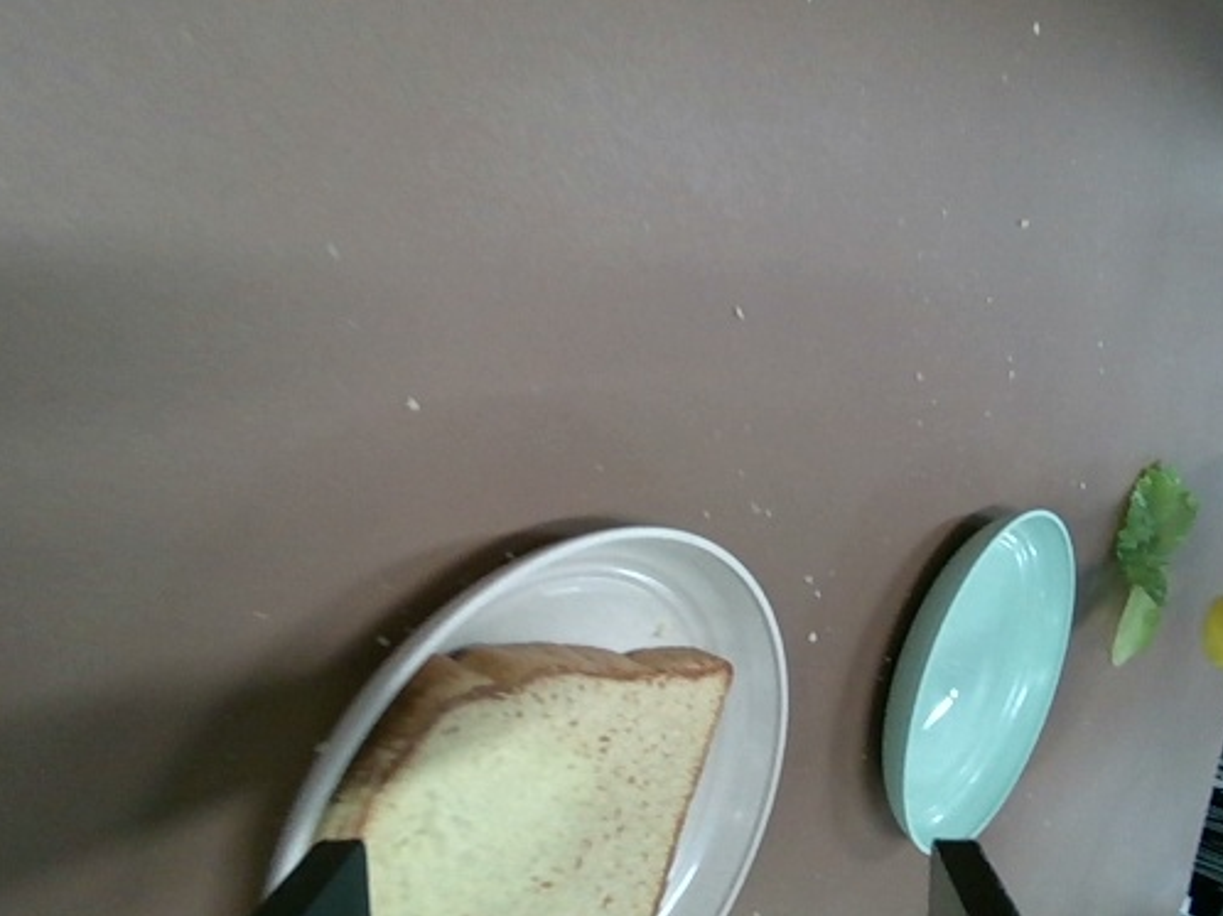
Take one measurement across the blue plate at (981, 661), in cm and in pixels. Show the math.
True span ≈ 19.3 cm
Edges: (916, 842), (1036, 512)
Apparent span = √((1036 − 916)² + (842 − 512)²) = 351 px
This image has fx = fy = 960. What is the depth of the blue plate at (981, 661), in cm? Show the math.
Distance from the camera = focal length × true span / apparent span = 960 × 19.3 / 351 = 52.8 cm
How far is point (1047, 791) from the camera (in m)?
0.747
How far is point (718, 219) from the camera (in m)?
0.310
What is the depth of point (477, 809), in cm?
25.9
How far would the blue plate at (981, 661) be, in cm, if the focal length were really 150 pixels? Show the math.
Distance from the camera = focal length × true span / apparent span = 150 × 19.3 / 351 = 8.2 cm
